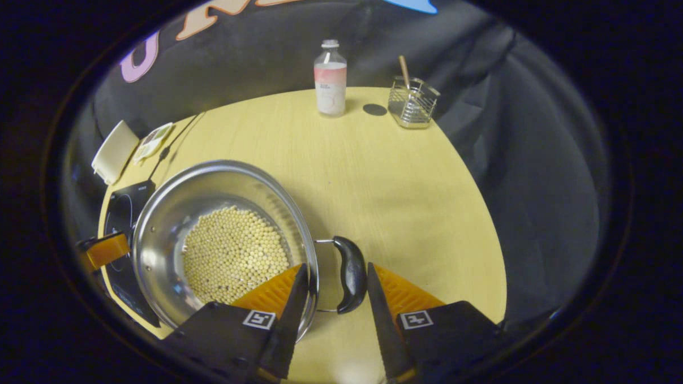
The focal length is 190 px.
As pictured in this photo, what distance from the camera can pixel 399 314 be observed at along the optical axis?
0.224 ft

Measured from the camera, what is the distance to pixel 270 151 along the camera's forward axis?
1.002ft

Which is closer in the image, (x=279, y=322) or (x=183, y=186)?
(x=279, y=322)

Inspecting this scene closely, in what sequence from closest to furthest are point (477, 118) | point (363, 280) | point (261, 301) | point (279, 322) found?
point (279, 322) < point (261, 301) < point (363, 280) < point (477, 118)

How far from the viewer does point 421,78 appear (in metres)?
0.415

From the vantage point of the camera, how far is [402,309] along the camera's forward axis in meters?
0.078

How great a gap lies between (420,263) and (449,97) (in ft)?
2.046

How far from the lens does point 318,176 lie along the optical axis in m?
0.278

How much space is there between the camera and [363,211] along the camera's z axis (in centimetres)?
24.8

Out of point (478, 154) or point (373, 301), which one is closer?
point (373, 301)

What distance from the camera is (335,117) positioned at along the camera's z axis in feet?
1.185

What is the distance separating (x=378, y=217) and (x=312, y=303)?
0.513ft

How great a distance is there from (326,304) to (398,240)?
0.133 m

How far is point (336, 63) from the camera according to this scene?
0.248 meters

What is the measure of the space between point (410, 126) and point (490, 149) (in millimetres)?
510

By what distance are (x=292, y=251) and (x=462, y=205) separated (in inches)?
10.81

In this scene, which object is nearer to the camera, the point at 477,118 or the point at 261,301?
the point at 261,301

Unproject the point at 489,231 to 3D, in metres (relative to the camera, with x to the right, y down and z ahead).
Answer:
(0.259, 0.075, 0.232)

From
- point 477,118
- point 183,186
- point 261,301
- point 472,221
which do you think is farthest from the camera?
point 477,118

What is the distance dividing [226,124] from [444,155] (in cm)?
50.7

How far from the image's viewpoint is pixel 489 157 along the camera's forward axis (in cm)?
56.1

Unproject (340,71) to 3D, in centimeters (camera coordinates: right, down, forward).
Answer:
(0.0, -24.9, 26.3)

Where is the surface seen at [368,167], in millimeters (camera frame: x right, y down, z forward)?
(43, -45, 290)
